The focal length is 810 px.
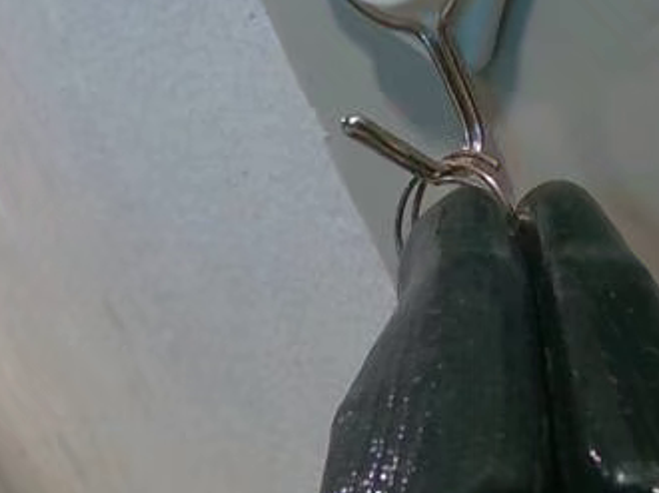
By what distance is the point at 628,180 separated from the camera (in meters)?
0.097

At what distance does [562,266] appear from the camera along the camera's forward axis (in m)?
0.075

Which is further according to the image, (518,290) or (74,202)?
(74,202)

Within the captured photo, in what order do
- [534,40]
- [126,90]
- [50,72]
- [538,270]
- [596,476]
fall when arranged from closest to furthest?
1. [596,476]
2. [538,270]
3. [534,40]
4. [126,90]
5. [50,72]

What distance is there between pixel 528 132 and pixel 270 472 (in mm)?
207

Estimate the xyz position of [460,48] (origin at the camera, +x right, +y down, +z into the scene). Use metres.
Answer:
(0.017, -0.026, 0.102)

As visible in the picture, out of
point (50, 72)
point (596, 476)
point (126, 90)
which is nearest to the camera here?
point (596, 476)

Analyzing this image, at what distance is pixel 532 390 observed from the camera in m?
0.063

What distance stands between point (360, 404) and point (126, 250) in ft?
0.830

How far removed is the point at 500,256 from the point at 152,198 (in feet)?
0.635

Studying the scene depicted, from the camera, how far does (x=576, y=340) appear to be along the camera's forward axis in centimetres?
6.6

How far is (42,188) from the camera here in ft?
1.196

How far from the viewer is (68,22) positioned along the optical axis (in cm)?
24.6

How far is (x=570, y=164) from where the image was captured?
4.07 inches

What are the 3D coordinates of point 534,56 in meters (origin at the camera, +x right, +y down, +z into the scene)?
(0.026, -0.024, 0.100)

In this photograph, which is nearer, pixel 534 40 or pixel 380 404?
pixel 380 404

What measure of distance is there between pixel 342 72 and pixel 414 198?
25 mm

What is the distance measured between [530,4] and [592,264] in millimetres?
38

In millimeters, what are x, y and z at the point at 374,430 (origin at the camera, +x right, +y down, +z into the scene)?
(4, 14, 62)

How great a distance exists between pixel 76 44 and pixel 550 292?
0.210 metres

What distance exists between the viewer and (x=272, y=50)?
15.7 cm

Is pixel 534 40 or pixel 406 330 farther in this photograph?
pixel 534 40

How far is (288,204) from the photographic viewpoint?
0.603 ft
